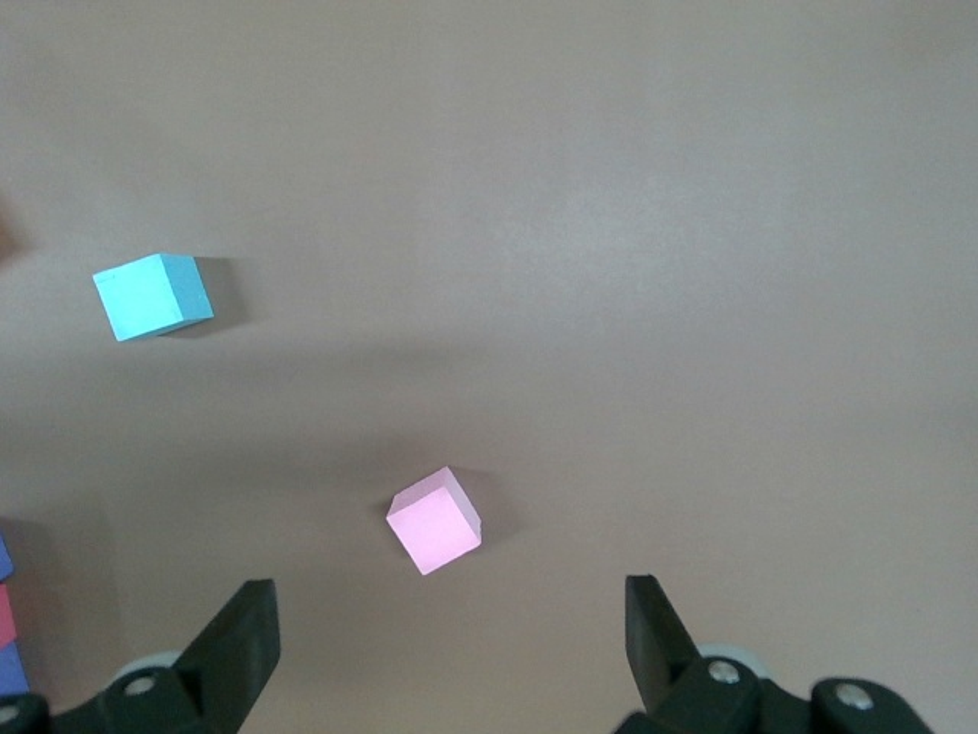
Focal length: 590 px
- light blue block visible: True.
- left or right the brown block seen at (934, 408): Not visible.
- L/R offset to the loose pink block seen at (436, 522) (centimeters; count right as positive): -3
